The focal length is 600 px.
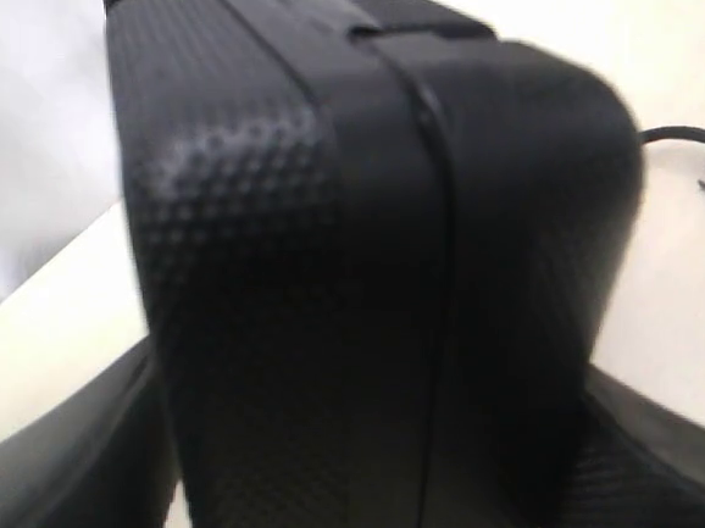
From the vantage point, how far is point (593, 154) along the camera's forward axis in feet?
0.207

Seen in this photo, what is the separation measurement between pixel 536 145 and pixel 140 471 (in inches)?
3.07

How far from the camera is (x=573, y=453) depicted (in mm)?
91

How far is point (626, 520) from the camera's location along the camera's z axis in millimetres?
75

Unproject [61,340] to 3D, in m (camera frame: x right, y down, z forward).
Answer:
(-0.205, 0.054, 0.424)

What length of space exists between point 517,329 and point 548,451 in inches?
1.08

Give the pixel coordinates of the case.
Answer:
(366,220)

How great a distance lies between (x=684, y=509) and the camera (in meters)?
0.062

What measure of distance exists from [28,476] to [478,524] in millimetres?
62

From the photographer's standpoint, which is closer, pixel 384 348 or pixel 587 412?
pixel 384 348

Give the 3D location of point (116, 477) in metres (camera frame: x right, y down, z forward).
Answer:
(-0.034, 0.031, 0.087)

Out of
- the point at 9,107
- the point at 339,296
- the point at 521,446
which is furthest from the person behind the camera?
the point at 9,107

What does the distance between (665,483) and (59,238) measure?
1.820ft

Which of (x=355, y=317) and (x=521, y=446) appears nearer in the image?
(x=355, y=317)

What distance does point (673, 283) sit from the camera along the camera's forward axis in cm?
25.0

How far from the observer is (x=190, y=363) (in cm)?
6.1

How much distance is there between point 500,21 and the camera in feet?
1.495

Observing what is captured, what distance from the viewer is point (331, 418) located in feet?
0.229
